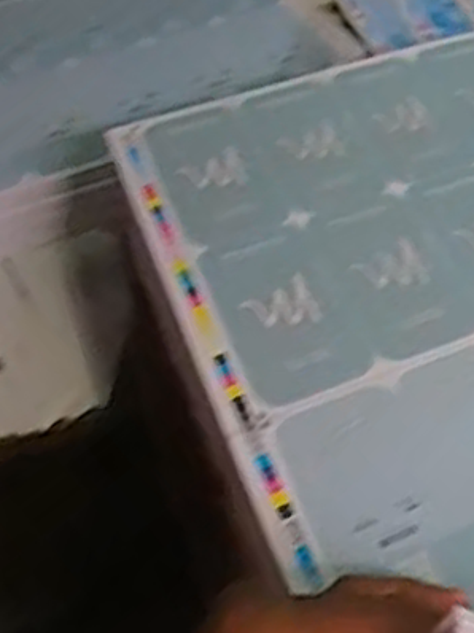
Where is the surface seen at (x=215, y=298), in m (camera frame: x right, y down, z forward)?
(-0.009, -0.009, 0.436)

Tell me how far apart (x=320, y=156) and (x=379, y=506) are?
0.631ft

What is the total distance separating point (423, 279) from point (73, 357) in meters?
0.222

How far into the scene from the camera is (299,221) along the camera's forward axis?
0.459m

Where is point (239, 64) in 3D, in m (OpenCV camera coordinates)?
(0.000, -0.174, 0.636)

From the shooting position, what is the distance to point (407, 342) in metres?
0.414

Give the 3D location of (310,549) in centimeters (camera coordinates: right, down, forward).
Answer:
(2.8, 8.3, 36.2)

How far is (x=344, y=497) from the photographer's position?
0.374m

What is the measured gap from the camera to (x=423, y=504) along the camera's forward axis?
0.369 meters

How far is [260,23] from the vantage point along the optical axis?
25.92 inches

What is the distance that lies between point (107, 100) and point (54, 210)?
0.079 metres

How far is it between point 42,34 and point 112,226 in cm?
15.6

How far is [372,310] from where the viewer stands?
425 mm

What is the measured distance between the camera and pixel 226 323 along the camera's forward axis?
427 mm

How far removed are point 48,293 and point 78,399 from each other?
0.284 ft

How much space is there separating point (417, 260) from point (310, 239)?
52mm

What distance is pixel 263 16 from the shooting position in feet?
2.179

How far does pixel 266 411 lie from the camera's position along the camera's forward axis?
40.1cm
